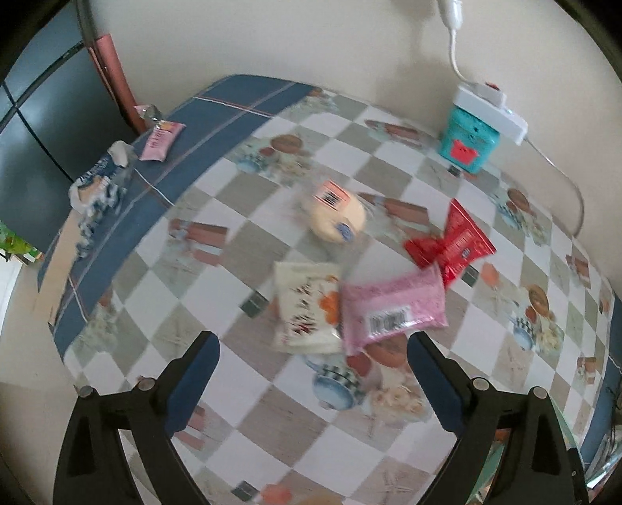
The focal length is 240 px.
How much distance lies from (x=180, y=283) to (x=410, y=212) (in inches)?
11.13

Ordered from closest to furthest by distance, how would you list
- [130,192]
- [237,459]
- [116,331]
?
1. [237,459]
2. [116,331]
3. [130,192]

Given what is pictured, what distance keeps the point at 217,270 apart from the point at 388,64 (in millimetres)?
416

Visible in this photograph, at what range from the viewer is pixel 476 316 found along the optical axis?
21.6cm

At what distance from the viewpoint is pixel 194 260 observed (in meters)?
0.255

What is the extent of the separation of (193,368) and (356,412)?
169mm

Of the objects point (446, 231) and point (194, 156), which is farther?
point (194, 156)

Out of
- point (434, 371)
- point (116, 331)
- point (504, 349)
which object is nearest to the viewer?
point (434, 371)

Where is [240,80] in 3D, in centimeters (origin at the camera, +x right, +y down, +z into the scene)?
(-17.1, -42.6, 46.6)

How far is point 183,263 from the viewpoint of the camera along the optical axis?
0.254 metres

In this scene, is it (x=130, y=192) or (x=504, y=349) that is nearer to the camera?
(x=504, y=349)

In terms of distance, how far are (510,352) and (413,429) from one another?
0.147 meters

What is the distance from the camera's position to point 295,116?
1.204ft

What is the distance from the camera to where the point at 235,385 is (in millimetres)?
196

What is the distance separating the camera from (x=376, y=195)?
286mm

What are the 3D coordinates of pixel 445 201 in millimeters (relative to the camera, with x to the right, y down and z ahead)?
(178, -70, 283)

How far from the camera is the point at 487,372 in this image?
0.612 feet

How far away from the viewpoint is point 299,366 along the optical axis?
0.671 ft

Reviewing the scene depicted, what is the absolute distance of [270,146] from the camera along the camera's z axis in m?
0.333

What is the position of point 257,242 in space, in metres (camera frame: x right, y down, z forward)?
(-0.058, -0.012, 0.262)

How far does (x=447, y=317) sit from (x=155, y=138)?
501mm

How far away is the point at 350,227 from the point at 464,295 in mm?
151

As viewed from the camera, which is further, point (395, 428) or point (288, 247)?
point (288, 247)
